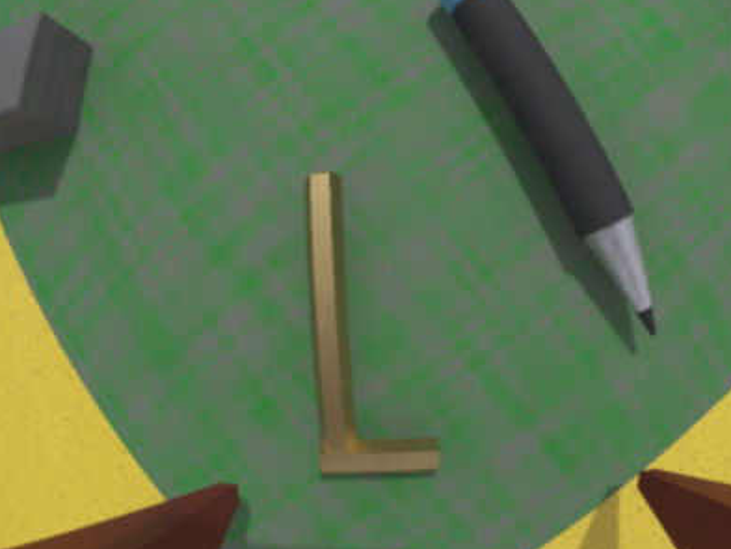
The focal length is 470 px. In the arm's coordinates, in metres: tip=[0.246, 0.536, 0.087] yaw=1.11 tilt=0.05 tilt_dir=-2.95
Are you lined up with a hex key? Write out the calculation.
Hex key: at (337, 348)
Spot straight below the gripper: (442, 473)
Error right in the picture ≈ -0.027 m
Error up in the picture ≈ 0.037 m
Picture right, in the arm's axes = (cos(yaw), sin(yaw)) = (cos(1.11), sin(1.11)) = (0.445, 0.896)
Picture up, in the arm's axes = (-sin(yaw), cos(yaw)) = (-0.896, 0.445)
Move = error right × picture right + error up × picture up = -0.027 × (0.445, 0.896) + 0.037 × (-0.896, 0.445) = (-0.045, -0.008) m
Target = tip + move = (0.246, 0.536) + (-0.045, -0.008) = (0.201, 0.528) m
Distance to move = √((-0.045)² + (-0.008)²) = 0.046 m
Lined up (within 0.02 m)? 0.046 ≥ 0.02, so no
